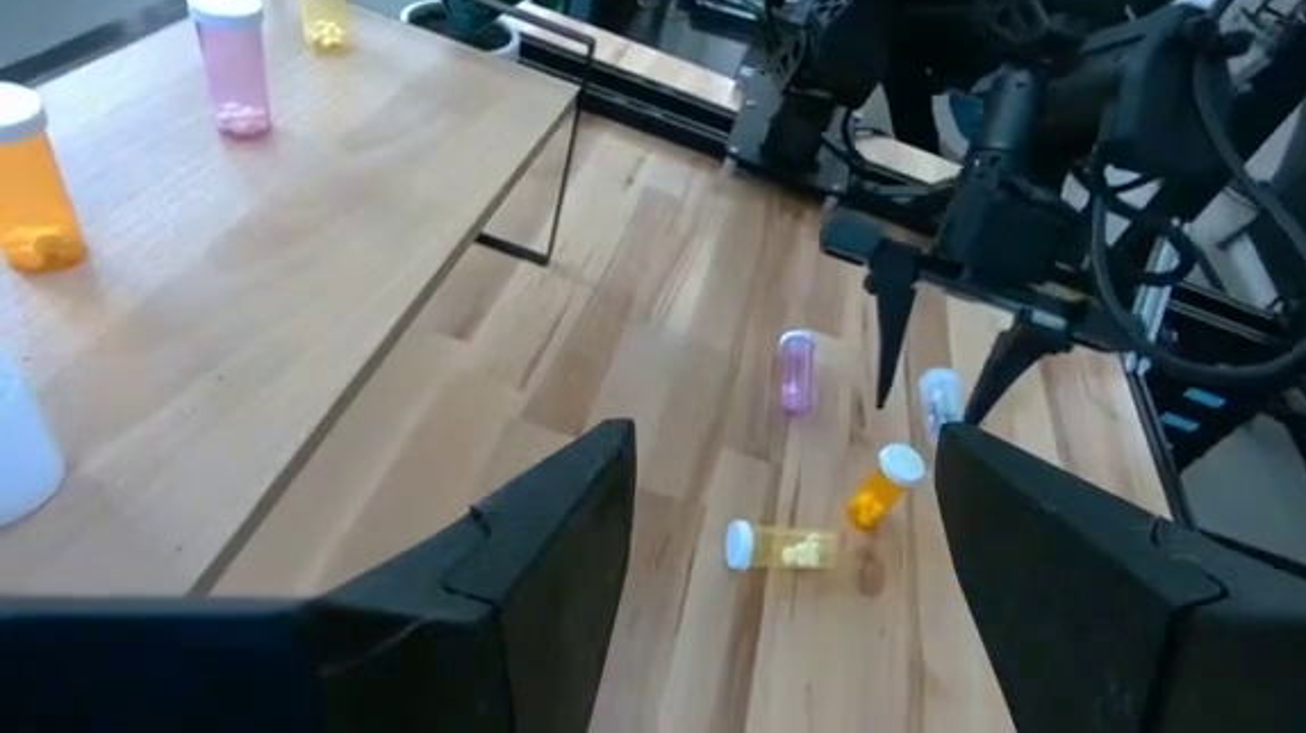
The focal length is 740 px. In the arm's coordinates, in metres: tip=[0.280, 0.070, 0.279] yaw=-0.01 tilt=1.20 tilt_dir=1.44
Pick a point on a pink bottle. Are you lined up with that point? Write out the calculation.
Pink bottle: at (224, 7)
Where the gripper would land if lowered straight down: below the picture
Offset right in the picture ≈ -0.208 m
Offset up in the picture ≈ 0.246 m
Picture right, in the arm's axes = (cos(yaw), sin(yaw)) = (cos(-0.01), sin(-0.01)) = (1.000, -0.010)
Picture up, in the arm's axes = (-sin(yaw), cos(yaw)) = (0.010, 1.000)
Move = offset right × picture right + offset up × picture up = -0.208 × (1.000, -0.010) + 0.246 × (0.010, 1.000) = (-0.206, 0.248) m
New position = tip + move = (0.280, 0.070) + (-0.206, 0.248) = (0.074, 0.318) m
Distance to move = √((-0.206)² + 0.248²) = 0.322 m
Lined up (within 0.02 m)? 0.322 ≥ 0.02, so no
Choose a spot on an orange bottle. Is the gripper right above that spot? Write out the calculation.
Orange bottle: at (42, 242)
Where the gripper would land if lowered straight down: below the picture
Offset right in the picture ≈ -0.224 m
Offset up in the picture ≈ 0.141 m
Picture right, in the arm's axes = (cos(yaw), sin(yaw)) = (cos(-0.01), sin(-0.01)) = (1.000, -0.010)
Picture up, in the arm's axes = (-sin(yaw), cos(yaw)) = (0.010, 1.000)
Move = offset right × picture right + offset up × picture up = -0.224 × (1.000, -0.010) + 0.141 × (0.010, 1.000) = (-0.223, 0.143) m
New position = tip + move = (0.280, 0.070) + (-0.223, 0.143) = (0.057, 0.213) m
Distance to move = √((-0.223)² + 0.143²) = 0.265 m
Lined up (within 0.02 m)? 0.265 ≥ 0.02, so no
